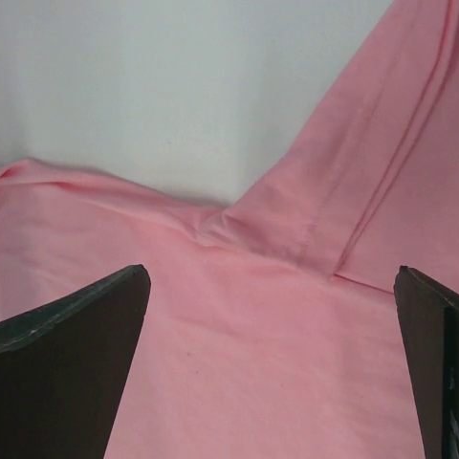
**What distance along the pointing axis separates the jaws from the pink cloth at <431, 177>? Answer in a sentence.**
Along the tool axis, the pink cloth at <431, 177> sits beyond the tool tip by 0.052 meters.

**Please report the left/right offset of the pink cloth at <431, 177> from the gripper. Answer in a sentence.**
The arm's lateral step to align the jaws with the pink cloth at <431, 177> is 0.072 meters to the right.

